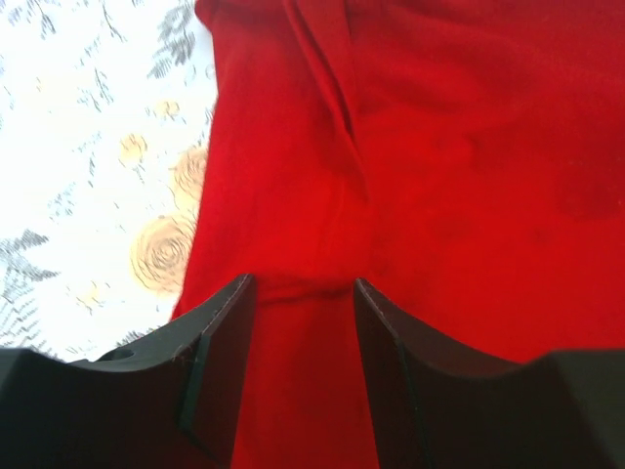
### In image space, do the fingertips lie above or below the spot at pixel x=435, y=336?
Above.

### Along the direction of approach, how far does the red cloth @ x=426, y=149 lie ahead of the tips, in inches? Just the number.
2.4

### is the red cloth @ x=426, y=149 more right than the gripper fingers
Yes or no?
Yes.

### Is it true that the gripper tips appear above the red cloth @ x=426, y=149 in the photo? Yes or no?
No.

